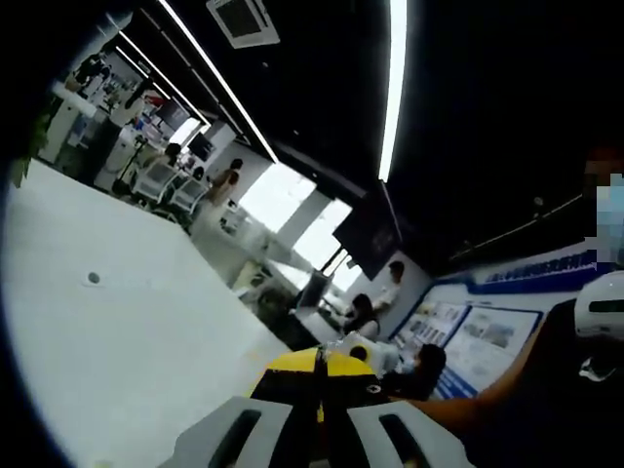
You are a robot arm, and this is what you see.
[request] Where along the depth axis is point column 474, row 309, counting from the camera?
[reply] 191.5 cm from the camera.
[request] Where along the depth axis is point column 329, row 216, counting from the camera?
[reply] 496.1 cm from the camera.
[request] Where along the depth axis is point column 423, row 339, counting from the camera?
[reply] 262.1 cm from the camera.
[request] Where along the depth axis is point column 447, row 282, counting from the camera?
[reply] 342.8 cm from the camera.
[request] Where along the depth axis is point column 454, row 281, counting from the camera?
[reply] 309.9 cm from the camera.
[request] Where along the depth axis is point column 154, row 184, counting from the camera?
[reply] 177.4 cm from the camera.
